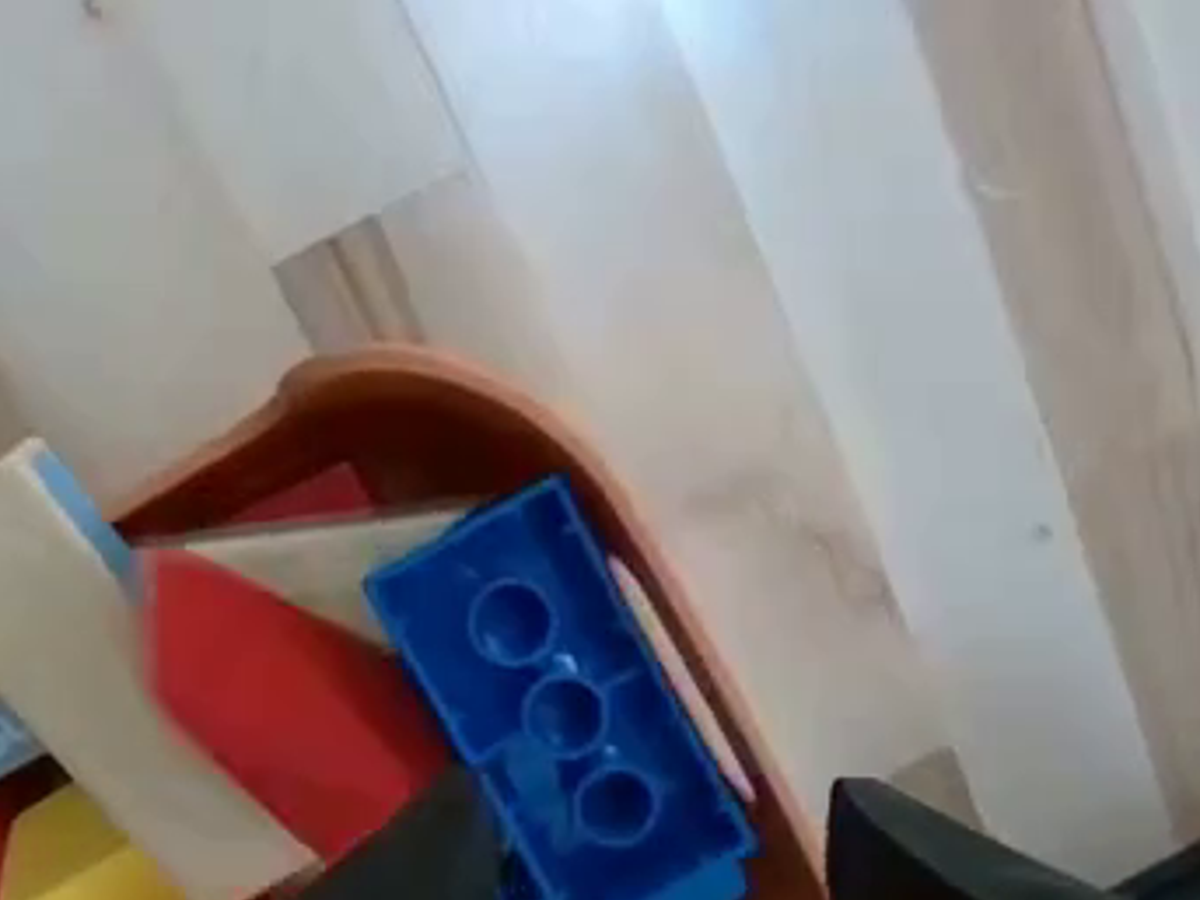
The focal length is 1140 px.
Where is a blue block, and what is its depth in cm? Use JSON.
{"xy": [498, 604], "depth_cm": 16.1}
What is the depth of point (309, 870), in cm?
18.4
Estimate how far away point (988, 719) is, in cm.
26.2
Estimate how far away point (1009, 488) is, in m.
0.247
